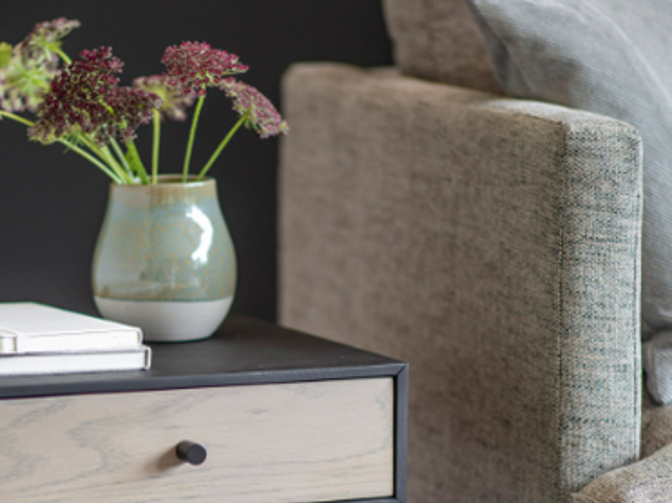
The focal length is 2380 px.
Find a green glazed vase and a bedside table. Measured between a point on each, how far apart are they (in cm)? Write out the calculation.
Green glazed vase: pixel (165, 259), depth: about 212.4 cm
Bedside table: pixel (109, 480), depth: about 197.5 cm
Offset across the image: about 20.4 cm
Depth offset = 212.4 - 197.5 = 14.9 cm
Distance = sqrt(offset across the image^2 + depth offset^2) = sqrt(20.4^2 + 14.9^2) = 25.3 cm
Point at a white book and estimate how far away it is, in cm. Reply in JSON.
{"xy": [19, 328], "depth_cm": 198.9}
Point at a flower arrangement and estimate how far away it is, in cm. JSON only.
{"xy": [98, 98], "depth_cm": 204.4}
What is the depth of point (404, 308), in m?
2.38
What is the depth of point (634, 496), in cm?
203.3
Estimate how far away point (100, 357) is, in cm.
198.9
